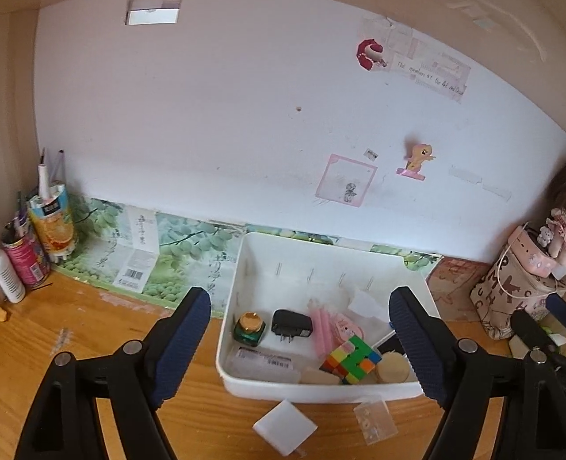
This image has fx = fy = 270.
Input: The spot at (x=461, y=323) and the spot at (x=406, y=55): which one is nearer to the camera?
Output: The spot at (x=406, y=55).
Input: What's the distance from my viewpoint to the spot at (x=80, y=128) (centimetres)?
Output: 32.4 cm.
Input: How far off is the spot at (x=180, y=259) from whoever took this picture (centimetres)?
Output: 46.6 cm.
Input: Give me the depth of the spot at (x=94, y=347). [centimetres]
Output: 29.5 cm.
